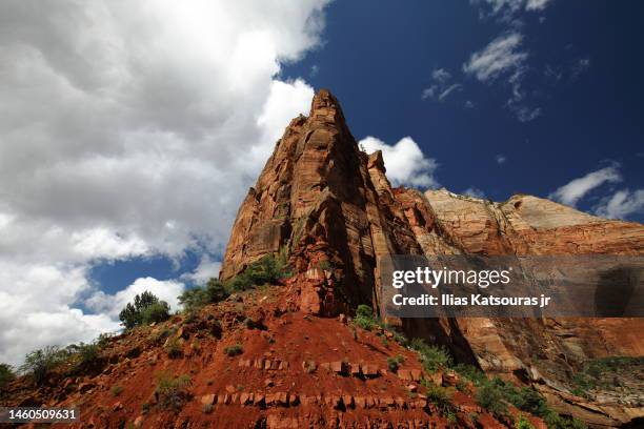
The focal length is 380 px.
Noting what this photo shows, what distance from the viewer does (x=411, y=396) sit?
15680 mm

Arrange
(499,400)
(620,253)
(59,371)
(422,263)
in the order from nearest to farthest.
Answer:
1. (59,371)
2. (499,400)
3. (422,263)
4. (620,253)

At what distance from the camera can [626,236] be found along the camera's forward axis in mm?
59156

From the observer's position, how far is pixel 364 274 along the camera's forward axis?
27359 mm

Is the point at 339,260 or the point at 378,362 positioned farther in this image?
the point at 339,260

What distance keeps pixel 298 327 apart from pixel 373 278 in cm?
1100

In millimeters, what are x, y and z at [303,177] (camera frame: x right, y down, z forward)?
(-1590, -3225, 33031)

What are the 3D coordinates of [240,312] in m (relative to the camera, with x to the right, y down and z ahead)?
(-4.21, 5.08, 19.75)

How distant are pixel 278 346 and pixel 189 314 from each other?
5716 mm

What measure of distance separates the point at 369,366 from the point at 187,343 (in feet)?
26.7

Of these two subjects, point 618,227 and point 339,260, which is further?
point 618,227

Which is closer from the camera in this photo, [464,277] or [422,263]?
[422,263]

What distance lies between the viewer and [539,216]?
234 ft

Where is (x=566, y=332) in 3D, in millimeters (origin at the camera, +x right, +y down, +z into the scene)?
(34909, 16891, 54594)

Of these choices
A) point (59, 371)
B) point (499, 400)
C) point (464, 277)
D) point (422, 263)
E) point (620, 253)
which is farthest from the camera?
point (620, 253)

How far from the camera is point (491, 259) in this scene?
57625 mm

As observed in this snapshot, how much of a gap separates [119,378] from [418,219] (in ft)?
143

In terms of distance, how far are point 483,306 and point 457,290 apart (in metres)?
4.20

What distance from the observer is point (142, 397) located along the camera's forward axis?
47.8 feet

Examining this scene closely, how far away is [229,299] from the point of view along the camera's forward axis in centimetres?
2273

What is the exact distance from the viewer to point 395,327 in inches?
1027

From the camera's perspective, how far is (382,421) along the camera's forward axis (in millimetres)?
14203

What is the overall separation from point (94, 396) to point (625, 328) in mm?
64885
